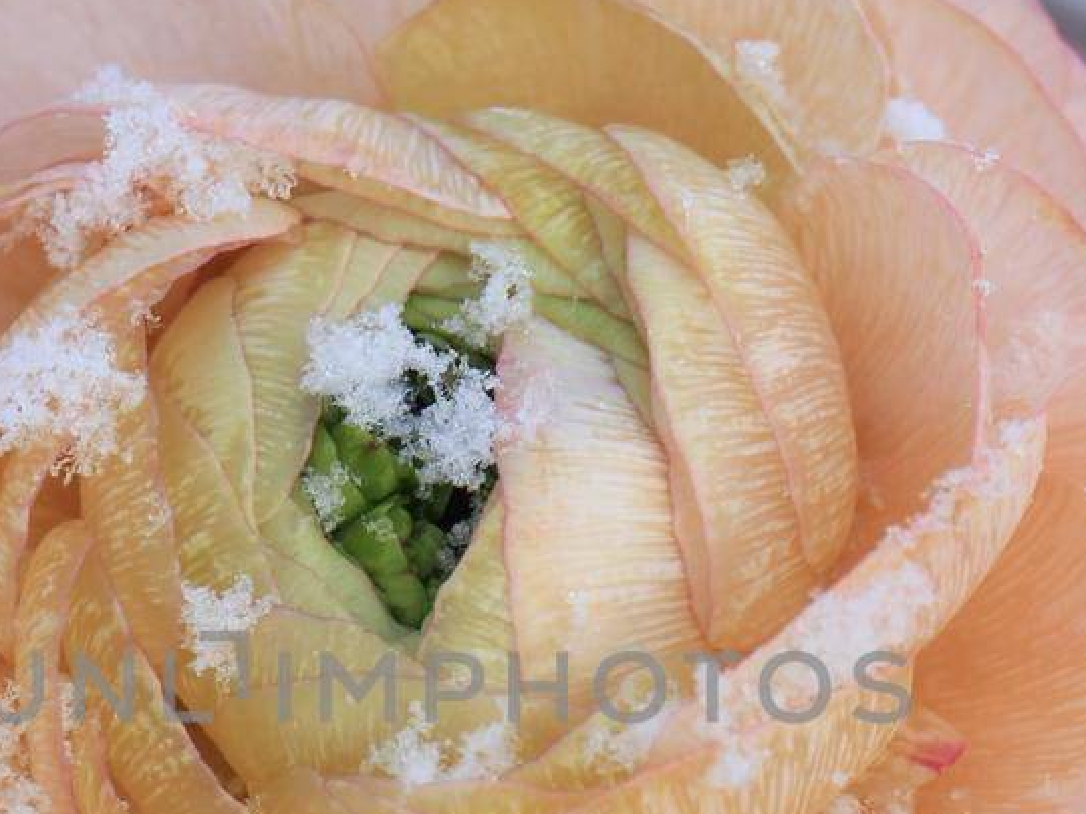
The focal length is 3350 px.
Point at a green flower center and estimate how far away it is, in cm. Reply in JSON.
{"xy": [422, 426], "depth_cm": 14.0}
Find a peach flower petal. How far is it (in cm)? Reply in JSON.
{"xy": [77, 37], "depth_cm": 14.3}
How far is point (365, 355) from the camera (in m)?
0.138
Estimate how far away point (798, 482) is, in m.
0.133
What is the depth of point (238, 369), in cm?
13.9
